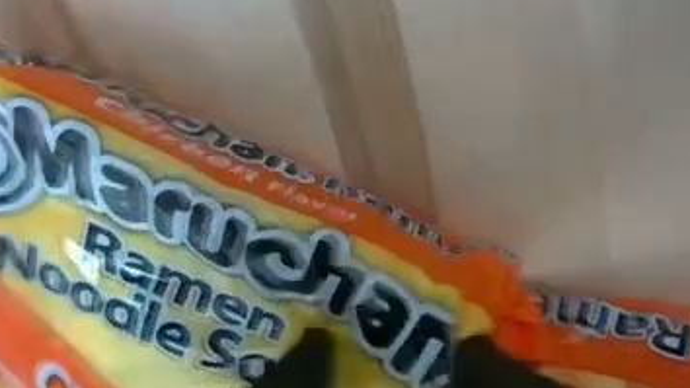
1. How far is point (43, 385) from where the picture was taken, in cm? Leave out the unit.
10.9
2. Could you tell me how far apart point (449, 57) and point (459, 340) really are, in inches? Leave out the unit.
1.9
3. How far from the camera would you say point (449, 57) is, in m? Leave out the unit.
0.109
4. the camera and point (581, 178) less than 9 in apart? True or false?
true
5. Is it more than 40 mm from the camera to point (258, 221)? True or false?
true
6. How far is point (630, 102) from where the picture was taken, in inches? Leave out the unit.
4.2
